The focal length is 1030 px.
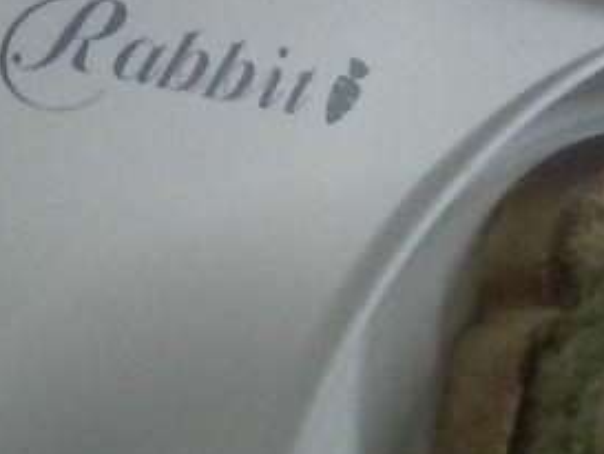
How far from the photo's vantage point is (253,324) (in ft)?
0.793

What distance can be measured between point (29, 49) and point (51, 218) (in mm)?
37

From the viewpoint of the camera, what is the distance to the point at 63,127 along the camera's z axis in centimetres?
22.2

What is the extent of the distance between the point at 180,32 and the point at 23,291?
0.225 ft

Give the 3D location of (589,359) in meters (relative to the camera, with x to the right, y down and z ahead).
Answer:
(0.043, 0.020, 0.165)

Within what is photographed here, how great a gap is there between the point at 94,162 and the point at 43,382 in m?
0.049

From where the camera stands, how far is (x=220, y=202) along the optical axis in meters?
0.238

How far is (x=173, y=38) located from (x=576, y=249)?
4.16 inches

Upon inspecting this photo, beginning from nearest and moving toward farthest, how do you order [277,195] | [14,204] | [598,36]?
[14,204]
[277,195]
[598,36]

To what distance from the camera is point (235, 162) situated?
0.785ft

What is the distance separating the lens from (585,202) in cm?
17.1

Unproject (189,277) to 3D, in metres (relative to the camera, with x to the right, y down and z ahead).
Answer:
(-0.026, 0.012, 0.235)

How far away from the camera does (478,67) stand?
0.265m

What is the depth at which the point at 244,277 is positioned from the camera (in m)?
0.241

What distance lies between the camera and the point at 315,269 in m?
0.248

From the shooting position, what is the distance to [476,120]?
0.265 metres

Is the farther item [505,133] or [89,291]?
[89,291]

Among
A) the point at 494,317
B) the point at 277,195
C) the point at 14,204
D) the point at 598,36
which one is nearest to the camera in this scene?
the point at 494,317

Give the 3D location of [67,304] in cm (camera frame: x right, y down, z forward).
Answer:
(-5.1, 1.7, 22.4)

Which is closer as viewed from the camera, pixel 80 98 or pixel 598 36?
pixel 80 98

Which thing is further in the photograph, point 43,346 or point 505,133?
point 43,346

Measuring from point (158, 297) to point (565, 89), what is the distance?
0.321ft

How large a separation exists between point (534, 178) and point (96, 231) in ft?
0.313
